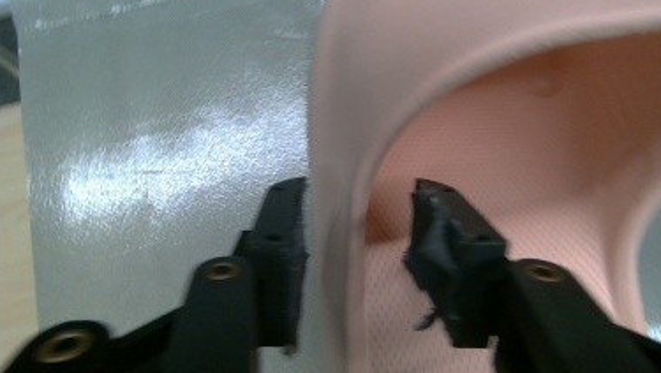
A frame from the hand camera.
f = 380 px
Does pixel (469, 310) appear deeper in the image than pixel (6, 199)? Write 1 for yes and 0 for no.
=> 0
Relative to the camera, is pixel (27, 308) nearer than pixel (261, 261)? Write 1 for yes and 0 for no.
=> 0
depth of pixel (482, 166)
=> 194 mm
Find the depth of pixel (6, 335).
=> 293 mm
